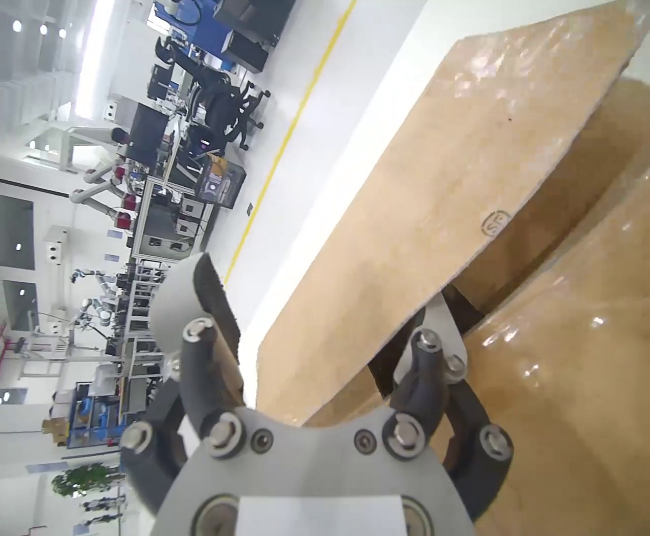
How far off is the surface at [151, 288] from the surface at [107, 388]?
1: 9.21 m
2: 2.00 m
3: 19.78 m
4: 4.29 m
Answer:
2
what is distance of the surface at [319, 502] to the camera
1: 0.08 m
2: 0.05 m
3: 0.04 m
4: 0.11 m
Answer:
2
Compute the depth of the surface at [463, 425] in camera coordinates.
1: 0.04 m
2: 0.14 m
3: 0.08 m
4: 0.25 m
Answer:
3
Please identify which of the surface at [414, 322] and the surface at [125, 216] is nearest the camera.
1: the surface at [125, 216]
2: the surface at [414, 322]
Answer:
2
Which has the lower depth value, the surface at [290, 87] or the surface at [107, 388]?
1: the surface at [107, 388]
2: the surface at [290, 87]
Answer:
2
Could you estimate how far the surface at [151, 288] is from the camera?
1: 4.92 m
2: 2.41 m
3: 7.03 m
4: 3.45 m
Answer:
1
